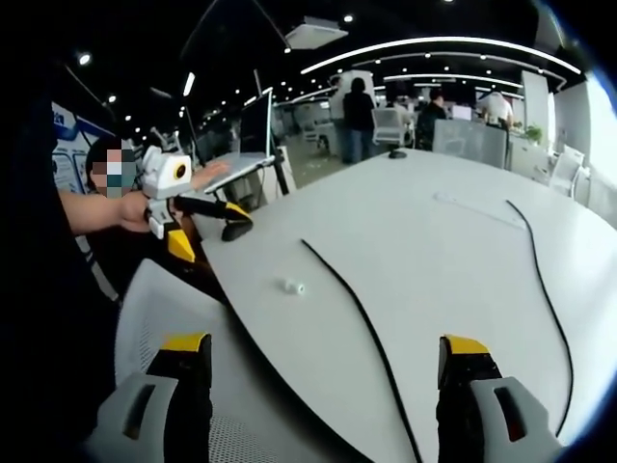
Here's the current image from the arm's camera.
The surface at (146,259) is further than the surface at (389,386) by how much?
a: 31 millimetres
b: 111 millimetres
c: 59 millimetres
=> c: 59 millimetres
Along the viewing direction, how far away is the surface at (392,182)?
a: 1772 millimetres
b: 2892 millimetres
c: 665 millimetres
d: 1085 millimetres
=> c: 665 millimetres
For the surface at (267,227) and the surface at (393,71), which is farther from the camera?
a: the surface at (267,227)
b: the surface at (393,71)
=> b: the surface at (393,71)
What's the range from the camera to the surface at (388,312)?
a: 273 millimetres
b: 470 millimetres
=> a: 273 millimetres
Is the surface at (306,91) at less than 7000 millimetres from the camera?
a: Yes
b: No
=> a: Yes
